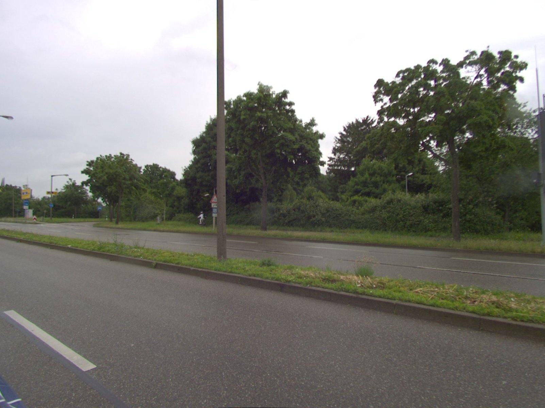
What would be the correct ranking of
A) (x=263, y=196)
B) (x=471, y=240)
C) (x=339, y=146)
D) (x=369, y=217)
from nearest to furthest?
(x=471, y=240), (x=369, y=217), (x=263, y=196), (x=339, y=146)

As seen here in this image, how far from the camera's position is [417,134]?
17.1 meters

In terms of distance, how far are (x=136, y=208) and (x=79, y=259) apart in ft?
138

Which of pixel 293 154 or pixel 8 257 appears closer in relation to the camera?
pixel 8 257

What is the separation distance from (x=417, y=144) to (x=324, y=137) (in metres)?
9.72

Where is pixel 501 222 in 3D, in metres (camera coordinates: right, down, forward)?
(13.88, 1.08, 21.39)

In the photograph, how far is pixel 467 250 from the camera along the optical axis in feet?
49.2

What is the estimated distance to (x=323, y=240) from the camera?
19.5 metres

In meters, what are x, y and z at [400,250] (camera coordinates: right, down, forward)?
(6.00, 2.10, 16.27)

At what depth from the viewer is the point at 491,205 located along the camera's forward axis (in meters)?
22.1

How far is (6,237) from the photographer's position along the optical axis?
17947mm

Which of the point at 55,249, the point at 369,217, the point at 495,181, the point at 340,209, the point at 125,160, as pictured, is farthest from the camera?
the point at 125,160

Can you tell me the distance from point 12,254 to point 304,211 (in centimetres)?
2195

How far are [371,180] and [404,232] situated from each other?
54.4 ft

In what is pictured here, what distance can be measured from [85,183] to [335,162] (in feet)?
138

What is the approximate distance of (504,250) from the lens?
46.8ft

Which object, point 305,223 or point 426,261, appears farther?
point 305,223

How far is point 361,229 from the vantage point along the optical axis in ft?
83.5

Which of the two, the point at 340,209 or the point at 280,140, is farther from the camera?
the point at 340,209

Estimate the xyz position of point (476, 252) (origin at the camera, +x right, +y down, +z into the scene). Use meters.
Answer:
(8.57, 1.99, 14.75)

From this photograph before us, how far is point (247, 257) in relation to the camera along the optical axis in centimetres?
1129

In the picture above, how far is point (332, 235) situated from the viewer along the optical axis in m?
21.8

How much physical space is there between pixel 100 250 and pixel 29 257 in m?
2.48
